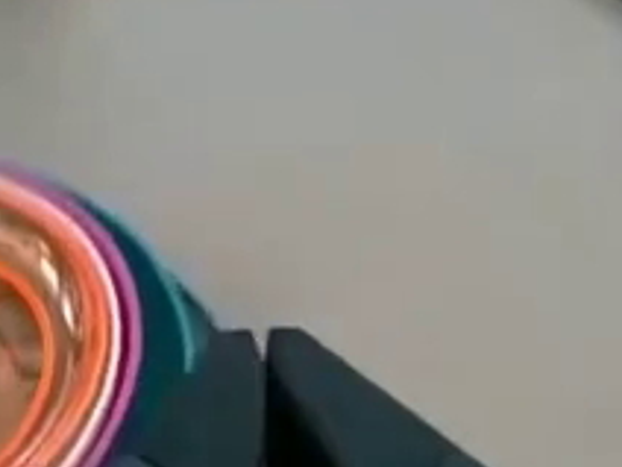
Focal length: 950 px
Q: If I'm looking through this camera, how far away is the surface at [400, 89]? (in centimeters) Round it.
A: 51 cm
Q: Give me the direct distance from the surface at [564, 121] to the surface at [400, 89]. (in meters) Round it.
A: 0.08 m
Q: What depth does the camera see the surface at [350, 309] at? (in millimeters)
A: 367 mm
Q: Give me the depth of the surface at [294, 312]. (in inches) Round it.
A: 14 in
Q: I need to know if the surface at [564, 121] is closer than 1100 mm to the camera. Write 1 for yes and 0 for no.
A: 1
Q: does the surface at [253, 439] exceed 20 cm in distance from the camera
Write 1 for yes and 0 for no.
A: 0
